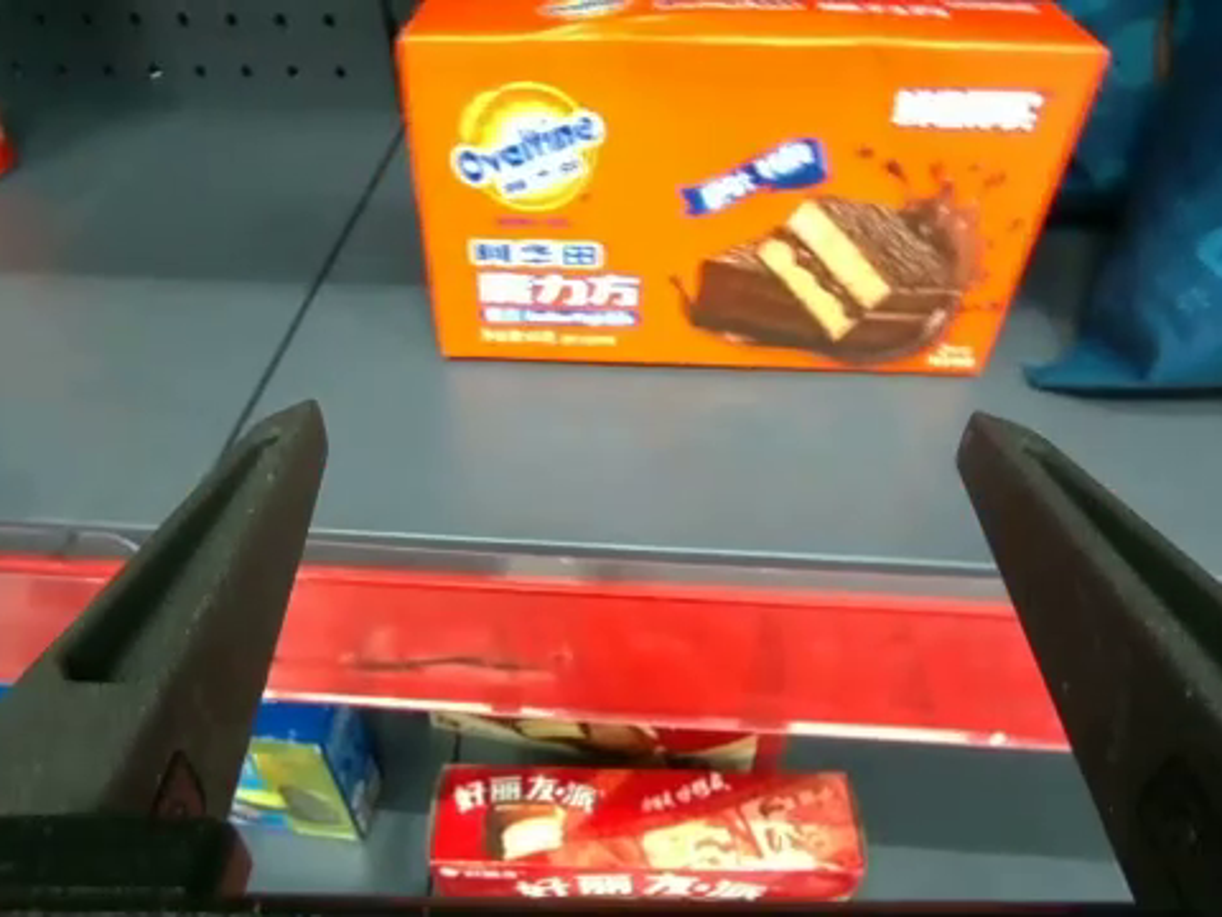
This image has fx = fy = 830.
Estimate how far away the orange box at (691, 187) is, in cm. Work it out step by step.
Actual size ~ 17.8 cm
Opposite edges: (416, 187), (1055, 187)
Apparent size = 1055 - 416 = 639 px
Distance = focal length * actual size / apparent size = 830 * 17.8 / 639 = 23.1 cm
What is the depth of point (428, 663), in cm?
23.2
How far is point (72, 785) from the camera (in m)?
0.066
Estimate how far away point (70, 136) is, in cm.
40.3
